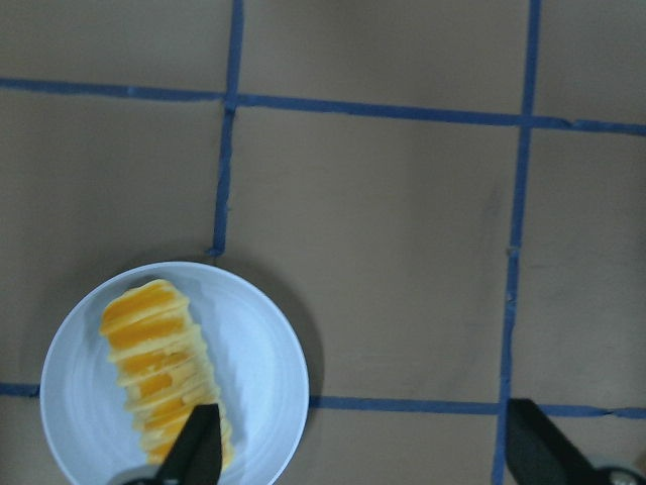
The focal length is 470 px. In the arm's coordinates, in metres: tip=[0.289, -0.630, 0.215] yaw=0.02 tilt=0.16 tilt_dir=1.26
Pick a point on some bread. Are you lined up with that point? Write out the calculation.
Bread: at (157, 346)
Where the gripper would land: (327, 323)
Gap right in the picture ≈ -0.123 m
Gap up in the picture ≈ -0.006 m
Picture right, in the arm's axes = (cos(yaw), sin(yaw)) = (cos(0.02), sin(0.02)) = (1.000, 0.020)
Picture up, in the arm's axes = (-sin(yaw), cos(yaw)) = (-0.020, 1.000)
Move = gap right × picture right + gap up × picture up = -0.123 × (1.000, 0.020) + (-0.006) × (-0.020, 1.000) = (-0.123, -0.008) m
New position = tip + move = (0.289, -0.630) + (-0.123, -0.008) = (0.166, -0.638) m
Distance to move = √((-0.123)² + (-0.008)²) = 0.123 m
Lined up (within 0.02 m)? 0.123 ≥ 0.02, so no
